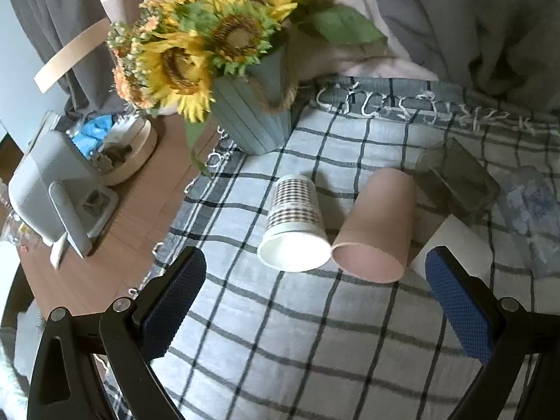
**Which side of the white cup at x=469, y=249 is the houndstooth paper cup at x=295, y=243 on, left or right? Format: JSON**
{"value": "left"}

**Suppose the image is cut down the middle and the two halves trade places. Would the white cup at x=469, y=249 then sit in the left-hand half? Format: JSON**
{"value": "yes"}

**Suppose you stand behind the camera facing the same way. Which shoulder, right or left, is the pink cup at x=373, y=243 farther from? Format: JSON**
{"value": "left"}

